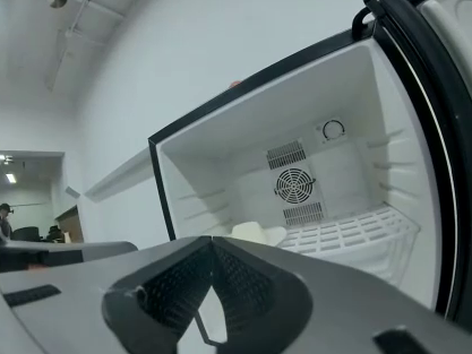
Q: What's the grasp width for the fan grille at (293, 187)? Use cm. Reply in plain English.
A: The estimated width of the fan grille at (293, 187) is 8.3 cm.
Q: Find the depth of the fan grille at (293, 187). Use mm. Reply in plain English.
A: From where the picture was taken, the fan grille at (293, 187) is about 366 mm away.
